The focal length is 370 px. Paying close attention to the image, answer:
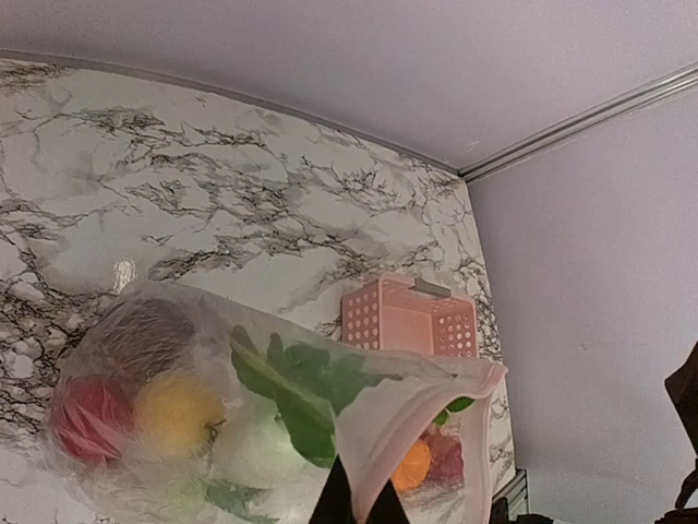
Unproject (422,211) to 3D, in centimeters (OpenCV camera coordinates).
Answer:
(12.4, -10.8, 67.3)

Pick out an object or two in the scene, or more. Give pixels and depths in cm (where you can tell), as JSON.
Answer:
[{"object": "red ball", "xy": [87, 420], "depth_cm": 20.7}, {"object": "zipper strip", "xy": [436, 399]}]

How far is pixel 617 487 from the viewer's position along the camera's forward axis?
540 millimetres

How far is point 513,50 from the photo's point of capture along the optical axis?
45.4 centimetres

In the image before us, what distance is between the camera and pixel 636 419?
1.776ft

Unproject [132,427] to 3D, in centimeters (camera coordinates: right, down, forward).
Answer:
(-16.4, 11.6, 22.0)

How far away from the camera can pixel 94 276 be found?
291 millimetres

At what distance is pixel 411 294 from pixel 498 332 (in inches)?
15.60

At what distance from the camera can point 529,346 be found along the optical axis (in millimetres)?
732

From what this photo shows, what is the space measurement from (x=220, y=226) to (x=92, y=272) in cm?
15.5

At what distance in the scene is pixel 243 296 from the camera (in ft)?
1.302

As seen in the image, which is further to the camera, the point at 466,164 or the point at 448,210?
the point at 466,164

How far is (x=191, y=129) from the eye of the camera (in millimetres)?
398

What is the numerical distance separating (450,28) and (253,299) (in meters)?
0.431

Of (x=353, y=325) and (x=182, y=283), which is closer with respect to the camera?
(x=182, y=283)

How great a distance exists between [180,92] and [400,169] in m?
0.408

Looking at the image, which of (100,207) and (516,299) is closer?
(100,207)

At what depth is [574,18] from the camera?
37.8 cm
